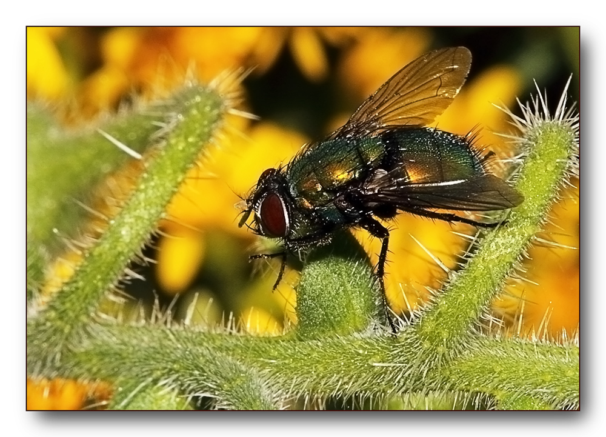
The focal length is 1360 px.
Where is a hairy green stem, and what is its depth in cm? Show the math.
Location: (126, 226)
Edges: (34, 370), (214, 93)
Size in pixels = √((214 − 34)² + (370 − 93)²) = 330 px
Actual size ≈ 1.3 cm
Distance from the camera = focal length × actual size ÷ size in pixels = 1360 × 1.3 ÷ 330 = 5.4 cm
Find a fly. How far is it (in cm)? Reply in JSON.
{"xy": [382, 168], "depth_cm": 5.1}
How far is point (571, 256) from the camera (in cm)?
5.7
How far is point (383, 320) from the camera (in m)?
0.05
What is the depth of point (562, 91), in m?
0.06
